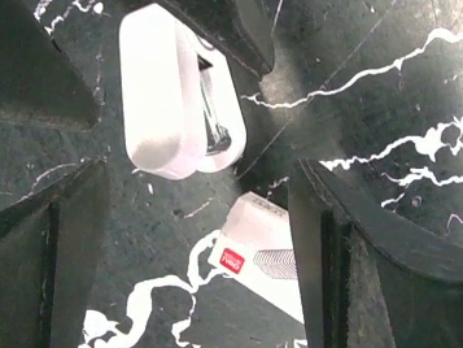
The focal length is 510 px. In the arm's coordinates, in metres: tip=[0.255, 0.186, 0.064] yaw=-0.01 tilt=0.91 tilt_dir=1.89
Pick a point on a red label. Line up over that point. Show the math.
Red label: at (232, 261)
Where the gripper would land: (253, 150)
Gap right in the image ≈ -0.002 m
Gap up in the image ≈ -0.038 m
Image right, in the arm's axes = (cos(yaw), sin(yaw)) = (cos(-0.01), sin(-0.01)) = (1.000, -0.010)
Image up, in the arm's axes = (-sin(yaw), cos(yaw)) = (0.010, 1.000)
Move = gap right × image right + gap up × image up = -0.002 × (1.000, -0.010) + (-0.038) × (0.010, 1.000) = (-0.002, -0.038) m
New position = tip + move = (0.255, 0.186) + (-0.002, -0.038) = (0.253, 0.148) m
Length of the move = √((-0.002)² + (-0.038)²) = 0.038 m
Lined up before the move (within 0.02 m)? 0.038 ≥ 0.02, so no
